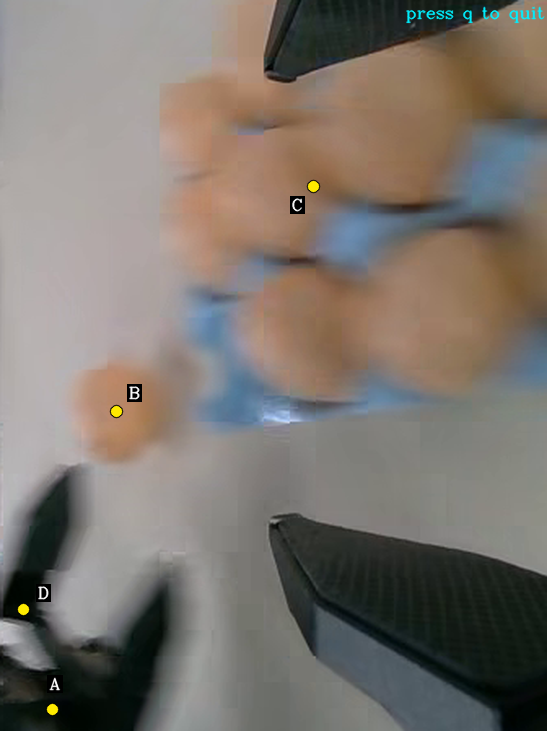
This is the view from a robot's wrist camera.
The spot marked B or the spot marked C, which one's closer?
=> the spot marked C
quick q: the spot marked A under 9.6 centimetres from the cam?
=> no
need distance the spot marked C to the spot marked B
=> 17.4 centimetres
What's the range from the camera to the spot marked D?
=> 26.9 centimetres
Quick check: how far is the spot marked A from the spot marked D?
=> 4.7 centimetres
